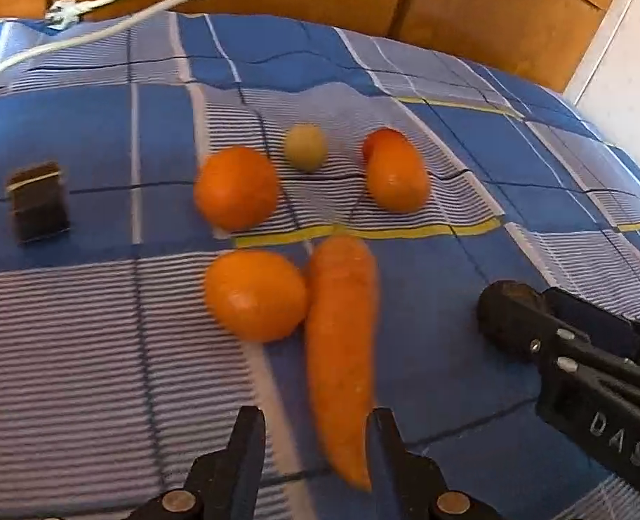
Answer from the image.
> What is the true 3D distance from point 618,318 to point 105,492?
21.5 cm
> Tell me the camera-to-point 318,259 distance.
16.9 cm
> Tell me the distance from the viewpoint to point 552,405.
10.9 cm
